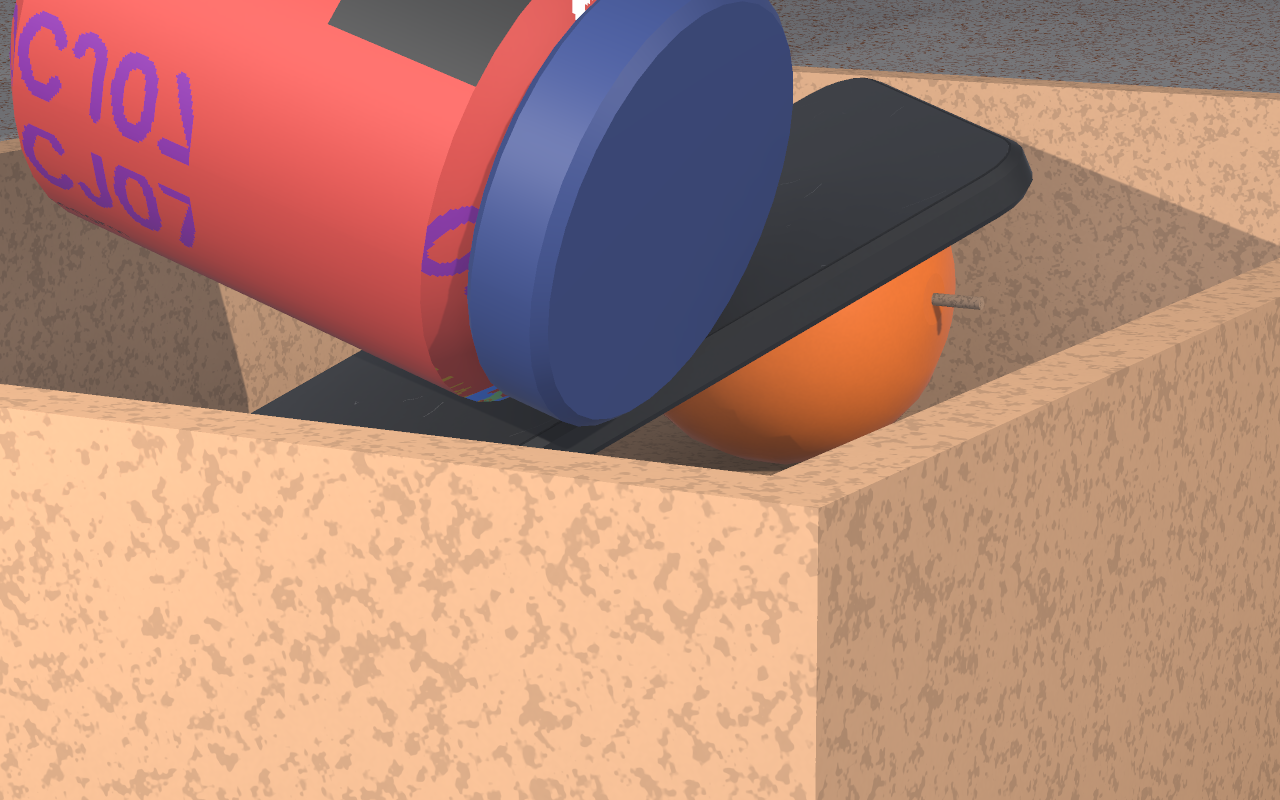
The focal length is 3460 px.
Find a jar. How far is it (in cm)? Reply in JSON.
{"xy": [431, 170], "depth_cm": 51.6}
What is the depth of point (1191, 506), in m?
0.446
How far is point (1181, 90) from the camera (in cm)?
71.6
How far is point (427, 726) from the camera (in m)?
0.375
